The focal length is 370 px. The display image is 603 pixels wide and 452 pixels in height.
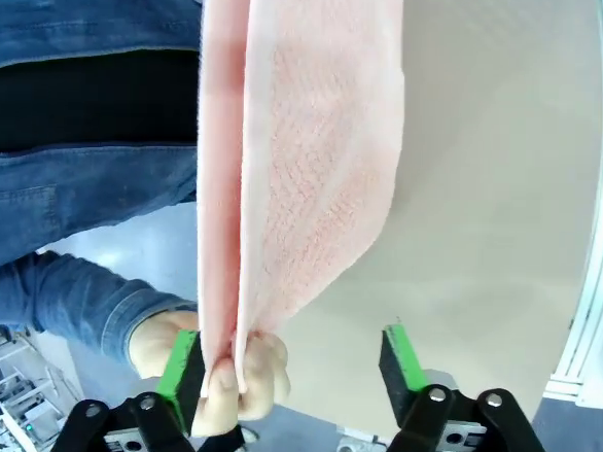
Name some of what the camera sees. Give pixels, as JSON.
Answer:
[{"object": "towel", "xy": [285, 190]}]

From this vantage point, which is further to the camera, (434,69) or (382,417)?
(382,417)

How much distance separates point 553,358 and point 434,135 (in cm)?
39.7

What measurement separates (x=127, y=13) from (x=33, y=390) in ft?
17.563

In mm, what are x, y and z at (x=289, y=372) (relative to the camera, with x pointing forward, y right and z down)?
(697, -23, 288)

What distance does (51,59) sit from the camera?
0.330 m

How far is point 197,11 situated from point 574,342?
0.892 m

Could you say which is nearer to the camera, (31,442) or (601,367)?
(601,367)

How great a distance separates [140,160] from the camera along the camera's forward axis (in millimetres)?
485

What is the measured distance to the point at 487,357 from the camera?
0.520 meters

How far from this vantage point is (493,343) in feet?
1.681

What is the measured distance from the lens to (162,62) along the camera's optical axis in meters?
0.467

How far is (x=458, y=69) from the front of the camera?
0.453 m

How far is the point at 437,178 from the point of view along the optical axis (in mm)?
503

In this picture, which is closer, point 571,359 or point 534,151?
point 534,151

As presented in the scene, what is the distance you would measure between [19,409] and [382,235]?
17.755 feet

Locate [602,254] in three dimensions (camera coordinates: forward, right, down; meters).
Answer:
(0.520, 0.548, 0.047)

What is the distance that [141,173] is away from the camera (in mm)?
501
